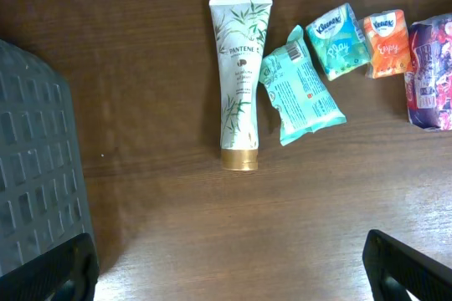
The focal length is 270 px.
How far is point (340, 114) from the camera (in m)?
0.329
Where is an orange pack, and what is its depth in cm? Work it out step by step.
Pixel: (384, 25)
Opposite edges: (367, 45), (407, 42)
Span in the image = √((407 − 367)² + (45 − 42)²) = 40 px
Real span ≈ 4.8 cm
Depth = focal length × real span / span in the image = 270 × 4.8 / 40 = 32.4 cm
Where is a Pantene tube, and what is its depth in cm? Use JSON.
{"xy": [241, 16], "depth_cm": 32.8}
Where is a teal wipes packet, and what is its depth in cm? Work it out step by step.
Pixel: (302, 101)
Opposite edges: (281, 47), (313, 131)
Span in the image = √((313 − 281)² + (131 − 47)²) = 90 px
Real span ≈ 11.0 cm
Depth = focal length × real span / span in the image = 270 × 11.0 / 90 = 33.0 cm
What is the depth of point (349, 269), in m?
0.406
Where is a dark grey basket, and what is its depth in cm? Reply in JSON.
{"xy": [25, 201], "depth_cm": 24.3}
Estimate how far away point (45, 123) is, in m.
0.287
